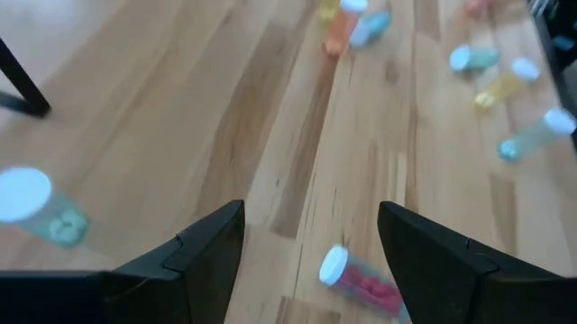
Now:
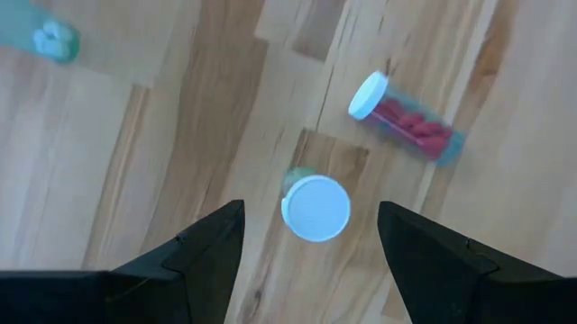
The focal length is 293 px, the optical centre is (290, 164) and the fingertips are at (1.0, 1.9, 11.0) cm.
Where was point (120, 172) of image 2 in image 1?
out of view
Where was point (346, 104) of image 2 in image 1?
[317, 273]
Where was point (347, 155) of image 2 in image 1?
[323, 320]
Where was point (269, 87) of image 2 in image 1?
[251, 262]
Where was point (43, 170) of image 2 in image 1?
out of view
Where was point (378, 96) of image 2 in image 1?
[343, 264]
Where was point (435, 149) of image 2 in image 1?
[394, 307]
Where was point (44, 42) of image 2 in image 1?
[59, 229]
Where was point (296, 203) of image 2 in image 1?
out of view
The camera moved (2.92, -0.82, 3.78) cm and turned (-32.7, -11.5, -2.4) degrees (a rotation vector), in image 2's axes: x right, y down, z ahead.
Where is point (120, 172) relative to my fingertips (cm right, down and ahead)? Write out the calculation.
Match in image 1: out of view, so can't triangulate
Depth ≈ 17.5 cm
Right of the camera = (x - centre x) * depth / focal length = (120 - 290) * 17.5 / 293 = -10.2 cm
Down from the camera = (y - centre y) * depth / focal length = (172 - 164) * 17.5 / 293 = 0.5 cm
From the fingertips = (right, down, depth) - fingertips = (-10.2, 0.5, 17.5) - (1.0, 1.9, 11.0) = (-11.2, -1.4, 6.5) cm
Between the fingers? no
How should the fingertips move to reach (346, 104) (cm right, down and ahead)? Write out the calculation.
Match in image 1: (317, 273)
Lens distortion: small
Corrected for the turn = (317, 273) rotated by (32.7, 11.5, 2.4) degrees = (376, 103)
Disparity in x = 376 - 346 = 30 px
Pixels from centre = 376 - 290 = 86 px
Depth = (focal length * move right - pixels from centre * move ahead) / disparity = (293 * 2.92 - 86 * 3.78) / 30 = (855.56 - 325.08) / 30 = 530.48 / 30 = 17.7 cm
Right of the camera = (x - centre x) * depth / focal length = (346 - 290) * 17.7 / 293 = 3.4 cm
Down from the camera = (y - centre y) * depth / focal length = (104 - 164) * 17.7 / 293 = -3.6 cm
From the fingertips = (right, down, depth) - fingertips = (3.4, -3.6, 17.7) - (1.0, 1.9, 11.0) = (2.4, -5.5, 6.7) cm
Between the fingers? no
